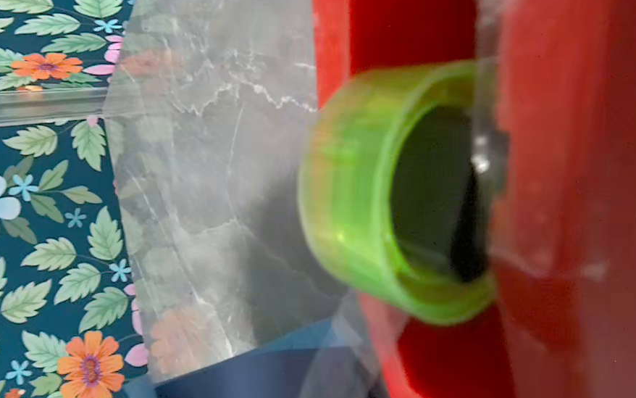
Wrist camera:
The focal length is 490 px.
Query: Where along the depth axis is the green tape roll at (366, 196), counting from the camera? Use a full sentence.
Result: The green tape roll at (366, 196) lies at roughly 7.0 centimetres from the camera.
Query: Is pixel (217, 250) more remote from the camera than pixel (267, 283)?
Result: Yes.
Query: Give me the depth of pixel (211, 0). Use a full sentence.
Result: From the lens, pixel (211, 0) is about 29.9 centimetres away.
